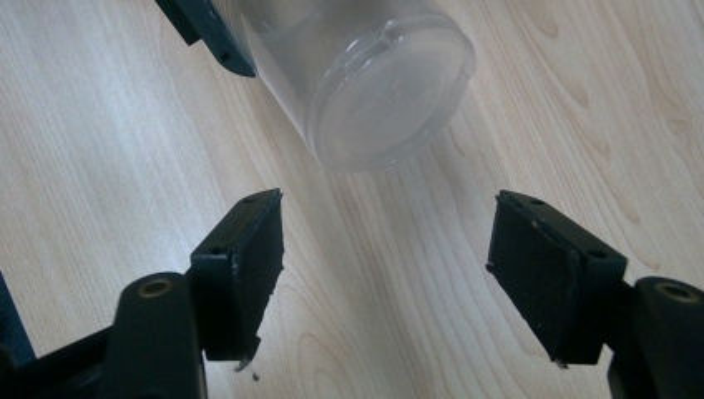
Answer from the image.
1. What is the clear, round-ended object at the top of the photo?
It looks like a clear plastic cup or container.
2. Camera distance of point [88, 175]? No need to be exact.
19 centimeters.
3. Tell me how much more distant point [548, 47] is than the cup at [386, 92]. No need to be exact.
14 centimeters.
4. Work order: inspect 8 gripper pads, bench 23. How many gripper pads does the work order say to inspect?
8 gripper pads
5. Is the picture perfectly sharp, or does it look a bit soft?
The picture looks a bit soft and slightly hazy.
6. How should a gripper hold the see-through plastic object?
Gently, without squeezing hard enough to crush it.
